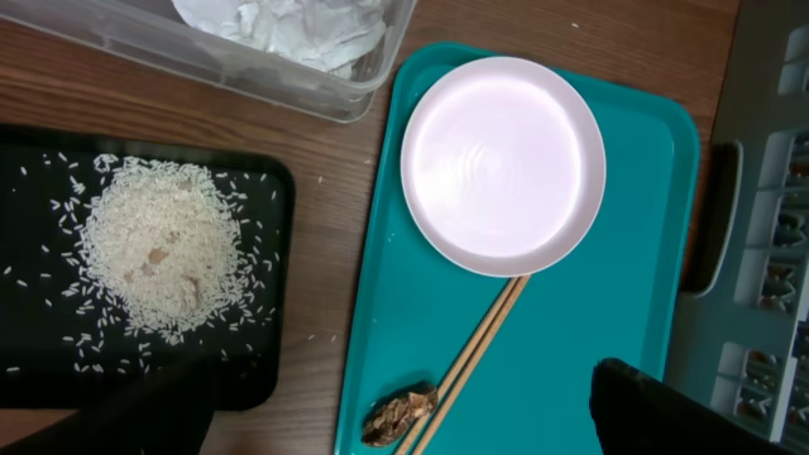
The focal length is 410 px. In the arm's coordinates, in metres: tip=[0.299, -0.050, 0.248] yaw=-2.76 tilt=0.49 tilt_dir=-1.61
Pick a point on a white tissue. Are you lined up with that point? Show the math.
White tissue: at (321, 33)
Where the gripper would land: (340, 264)
Error right in the picture: about -0.017 m
Error up in the picture: about 0.173 m
Picture right, in the arm's axes = (cos(yaw), sin(yaw)) = (cos(-2.76), sin(-2.76)) = (-0.928, -0.372)
Picture up, in the arm's axes = (-sin(yaw), cos(yaw)) = (0.372, -0.928)
Move = error right * picture right + error up * picture up = -0.017 * (-0.928, -0.372) + 0.173 * (0.372, -0.928) = (0.080, -0.154) m
Target = tip + move = (0.299, -0.050) + (0.080, -0.154) = (0.379, -0.204) m
Distance to move = sqrt(0.080^2 + (-0.154)^2) = 0.174 m
Lined up (within 0.02 m)? 0.174 >= 0.02, so no
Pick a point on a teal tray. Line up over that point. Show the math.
Teal tray: at (590, 314)
Where the gripper would land: (340, 264)
Error right in the picture: about 0.236 m
Error up in the picture: about -0.051 m
Picture right, in the arm's axes = (cos(yaw), sin(yaw)) = (cos(-2.76), sin(-2.76)) = (-0.928, -0.372)
Picture up, in the arm's axes = (-sin(yaw), cos(yaw)) = (0.372, -0.928)
Move = error right * picture right + error up * picture up = 0.236 * (-0.928, -0.372) + (-0.051) * (0.372, -0.928) = (-0.238, -0.040) m
Target = tip + move = (0.299, -0.050) + (-0.238, -0.040) = (0.061, -0.090) m
Distance to move = sqrt((-0.238)^2 + (-0.040)^2) = 0.241 m
Already lined up (within 0.02 m)? 0.241 >= 0.02, so no
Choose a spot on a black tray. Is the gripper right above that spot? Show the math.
Black tray: at (46, 386)
Where the gripper would land: (340, 264)
Error right in the picture: about -0.216 m
Error up in the picture: about -0.088 m
Picture right, in the arm's axes = (cos(yaw), sin(yaw)) = (cos(-2.76), sin(-2.76)) = (-0.928, -0.372)
Picture up, in the arm's axes = (-sin(yaw), cos(yaw)) = (0.372, -0.928)
Move = error right * picture right + error up * picture up = -0.216 * (-0.928, -0.372) + (-0.088) * (0.372, -0.928) = (0.168, 0.162) m
Target = tip + move = (0.299, -0.050) + (0.168, 0.162) = (0.467, 0.112) m
Distance to move = sqrt(0.168^2 + 0.162^2) = 0.233 m
Lined up (within 0.02 m)? 0.233 >= 0.02, so no
